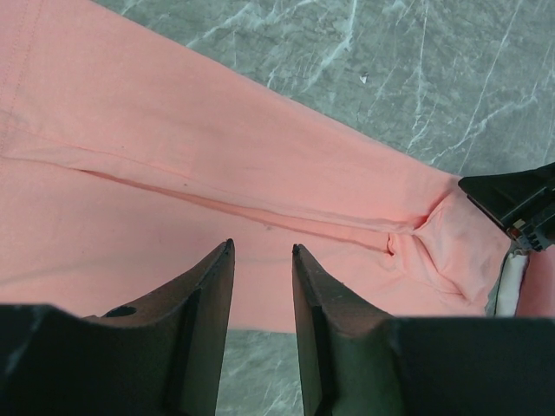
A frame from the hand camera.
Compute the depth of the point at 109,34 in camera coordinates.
24.0 cm.
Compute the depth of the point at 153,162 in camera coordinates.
26.7 cm.
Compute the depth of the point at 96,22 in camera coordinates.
23.5 cm.
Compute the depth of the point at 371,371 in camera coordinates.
4.1 cm.
